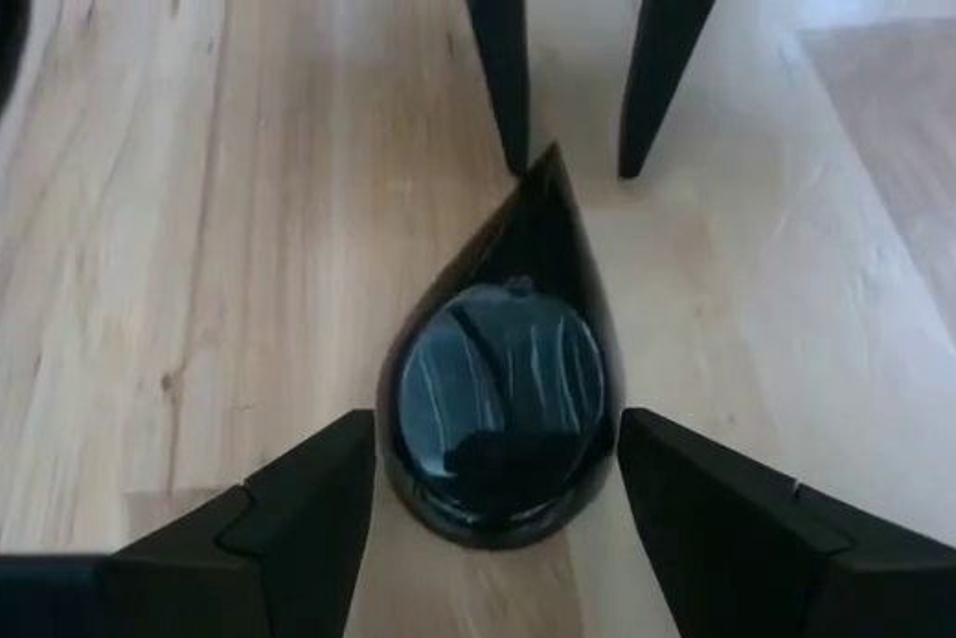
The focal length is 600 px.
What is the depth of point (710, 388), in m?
0.122
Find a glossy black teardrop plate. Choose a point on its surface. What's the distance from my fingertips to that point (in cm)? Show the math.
Where the fingertips would meet: at (502, 440), depth ≈ 11.0 cm
Glossy black teardrop plate: at (506, 480), depth ≈ 10.5 cm
Ahead = object depth - fingertip depth = 10.5 - 11.0 = -0.5 cm
Right of the fingertips ≈ 0.0 cm
Down from the fingertips ≈ 0.6 cm
Total distance = √(ahead² + right² + down²) = √((-0.5)² + 0.0² + 0.6²) = 0.8 cm
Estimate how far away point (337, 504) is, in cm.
8.2
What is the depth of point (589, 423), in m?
0.107
